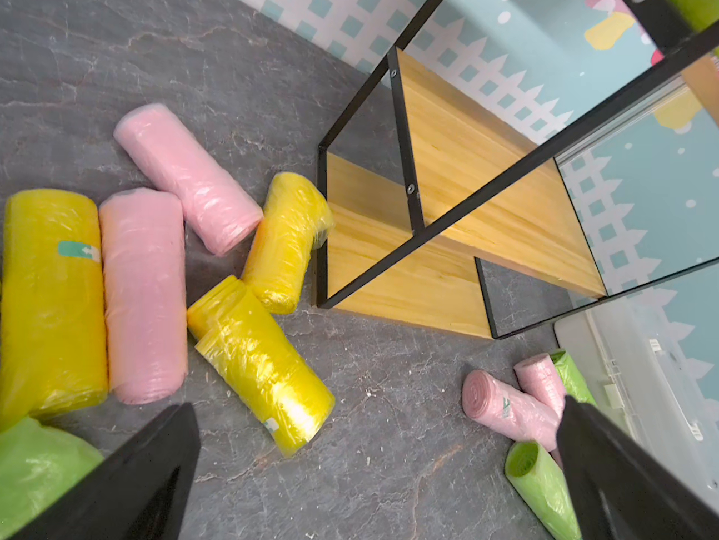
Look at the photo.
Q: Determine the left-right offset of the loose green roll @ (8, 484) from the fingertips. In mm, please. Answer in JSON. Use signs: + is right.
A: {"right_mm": -180}
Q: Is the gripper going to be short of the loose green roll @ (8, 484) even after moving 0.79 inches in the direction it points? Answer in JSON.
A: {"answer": true}
